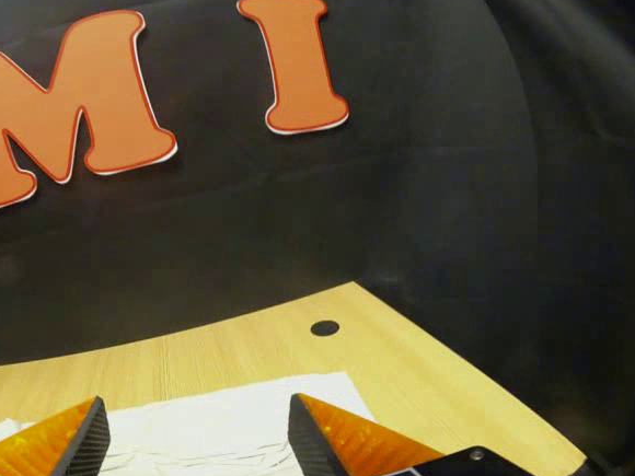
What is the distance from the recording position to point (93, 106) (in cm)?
42.6

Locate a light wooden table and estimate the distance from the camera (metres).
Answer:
(416, 375), 0.488 metres

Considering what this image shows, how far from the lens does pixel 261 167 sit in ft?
2.022

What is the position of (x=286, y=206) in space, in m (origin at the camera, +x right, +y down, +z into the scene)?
(-0.059, -0.069, 0.675)

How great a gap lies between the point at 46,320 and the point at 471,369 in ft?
2.536

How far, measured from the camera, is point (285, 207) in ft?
2.213

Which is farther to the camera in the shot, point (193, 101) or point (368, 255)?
point (368, 255)

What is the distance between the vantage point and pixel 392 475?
0.076 meters

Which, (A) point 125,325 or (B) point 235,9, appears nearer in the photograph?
(B) point 235,9

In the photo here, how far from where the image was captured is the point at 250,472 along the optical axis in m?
0.313

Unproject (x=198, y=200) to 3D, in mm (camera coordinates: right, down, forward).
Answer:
(-204, -75, 581)

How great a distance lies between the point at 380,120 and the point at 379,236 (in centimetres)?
29.5

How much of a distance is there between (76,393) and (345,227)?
0.658m

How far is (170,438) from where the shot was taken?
1.184 feet

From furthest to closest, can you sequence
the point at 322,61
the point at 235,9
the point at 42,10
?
1. the point at 322,61
2. the point at 235,9
3. the point at 42,10

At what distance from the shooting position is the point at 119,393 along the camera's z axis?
46.2 cm

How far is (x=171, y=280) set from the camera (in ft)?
2.013

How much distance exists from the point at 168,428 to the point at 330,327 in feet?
1.203
